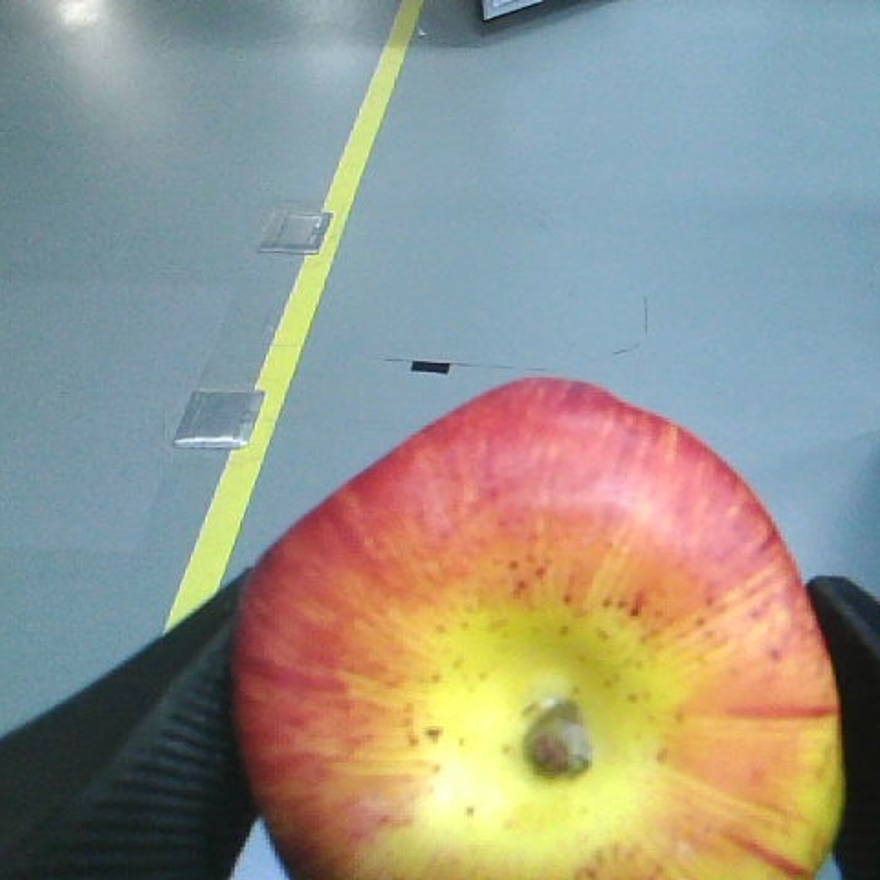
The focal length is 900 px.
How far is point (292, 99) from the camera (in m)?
1.998
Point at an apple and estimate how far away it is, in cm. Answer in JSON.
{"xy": [530, 655], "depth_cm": 10.1}
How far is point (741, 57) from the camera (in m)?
2.001
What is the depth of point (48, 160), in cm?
190.2
